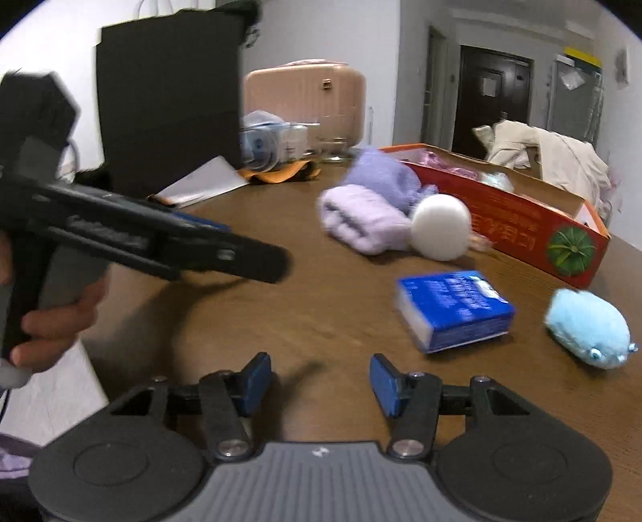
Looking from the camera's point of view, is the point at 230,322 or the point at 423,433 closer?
the point at 423,433

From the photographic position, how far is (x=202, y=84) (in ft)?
1.238

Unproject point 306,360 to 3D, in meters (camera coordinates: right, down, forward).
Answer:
(-0.009, 0.043, 0.177)

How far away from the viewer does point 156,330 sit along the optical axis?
19.1 cm

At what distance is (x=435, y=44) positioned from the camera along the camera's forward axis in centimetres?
264.0

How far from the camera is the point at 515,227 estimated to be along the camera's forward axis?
27.4cm

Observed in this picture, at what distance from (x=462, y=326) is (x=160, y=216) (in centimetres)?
17.3

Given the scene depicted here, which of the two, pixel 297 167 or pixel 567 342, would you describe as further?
pixel 297 167

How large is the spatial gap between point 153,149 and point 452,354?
0.487 m

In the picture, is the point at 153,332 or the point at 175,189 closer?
the point at 153,332

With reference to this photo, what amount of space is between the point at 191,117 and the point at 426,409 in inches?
20.30

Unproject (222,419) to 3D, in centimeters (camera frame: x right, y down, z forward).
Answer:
(-2.5, 3.2, 6.7)

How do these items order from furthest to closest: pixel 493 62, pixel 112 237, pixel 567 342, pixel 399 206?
pixel 493 62
pixel 399 206
pixel 567 342
pixel 112 237

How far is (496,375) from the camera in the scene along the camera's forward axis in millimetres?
164

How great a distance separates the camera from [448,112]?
3.604 metres

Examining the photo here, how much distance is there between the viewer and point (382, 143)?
8.736 feet

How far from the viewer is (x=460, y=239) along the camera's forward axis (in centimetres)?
25.2

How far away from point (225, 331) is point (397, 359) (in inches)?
4.48

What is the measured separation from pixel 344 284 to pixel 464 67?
16.369 feet

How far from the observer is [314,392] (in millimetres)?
158

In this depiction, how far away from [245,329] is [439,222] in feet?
0.626

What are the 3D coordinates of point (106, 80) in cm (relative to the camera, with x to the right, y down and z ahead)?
(-31.6, -30.8, 26.6)

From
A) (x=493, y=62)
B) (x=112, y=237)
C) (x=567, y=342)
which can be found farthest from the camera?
(x=493, y=62)
